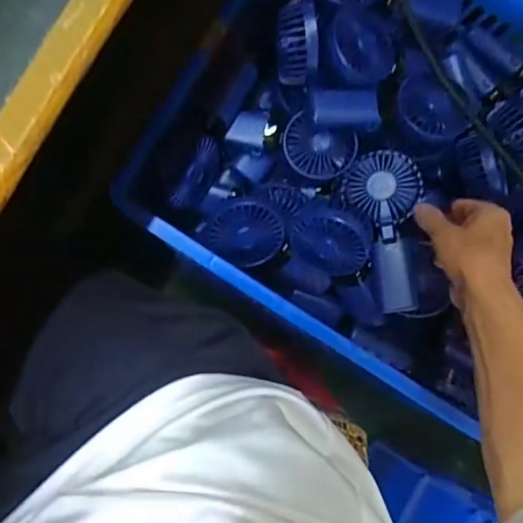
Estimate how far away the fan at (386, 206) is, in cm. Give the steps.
Edge pixels: (361, 155), (416, 309)
Real size: about 18.5 cm
Size in the image = sqrt((416 - 361)^2 + (309 - 155)^2) = 164 px
Focal length: about 510 px
Depth = focal length * real size / size in the image = 510 * 18.5 / 164 = 57.5 cm
